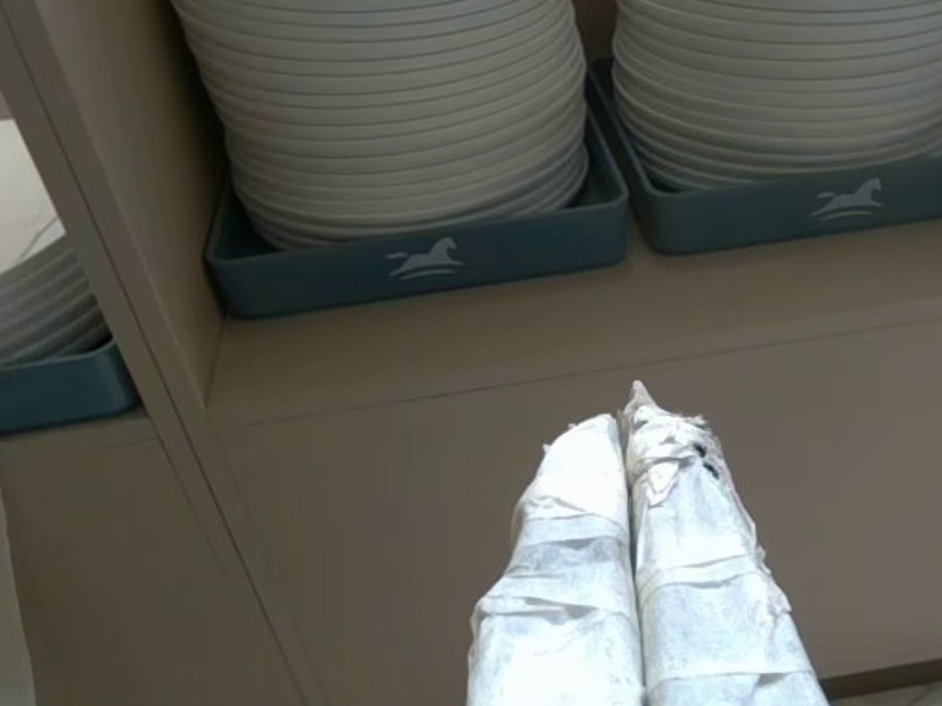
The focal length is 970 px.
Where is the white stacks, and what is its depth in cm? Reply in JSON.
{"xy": [389, 83], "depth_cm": 52.7}
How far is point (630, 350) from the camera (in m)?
0.550
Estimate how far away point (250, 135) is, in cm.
57.3
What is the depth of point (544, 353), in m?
0.552
